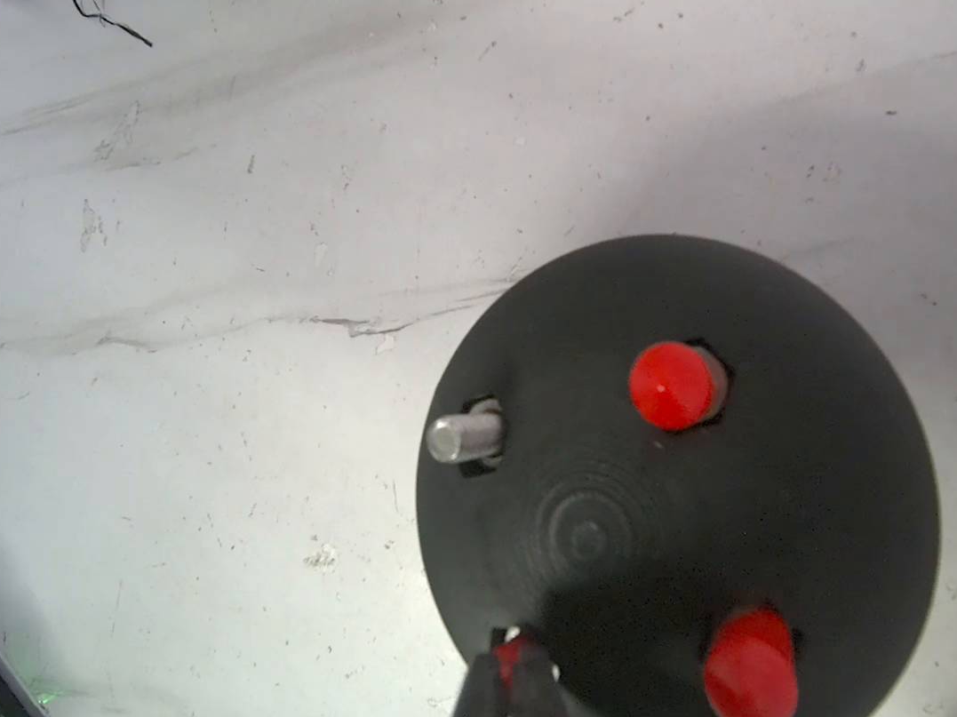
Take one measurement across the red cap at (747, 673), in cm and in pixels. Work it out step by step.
Physical size ≈ 1.2 cm
Opposite edges: (703, 678), (795, 669)
Size in pixels = √((795 − 703)² + (678 − 669)²) = 92 px
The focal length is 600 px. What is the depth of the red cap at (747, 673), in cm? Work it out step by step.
Depth = focal length × physical size ÷ size in pixels = 600 × 1.2 ÷ 92 = 7.8 cm
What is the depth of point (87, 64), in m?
0.37
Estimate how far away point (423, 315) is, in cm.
25.4
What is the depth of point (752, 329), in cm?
10.7
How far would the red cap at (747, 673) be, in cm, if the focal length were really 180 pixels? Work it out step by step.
Depth = focal length × physical size ÷ size in pixels = 180 × 1.2 ÷ 92 = 2.3 cm
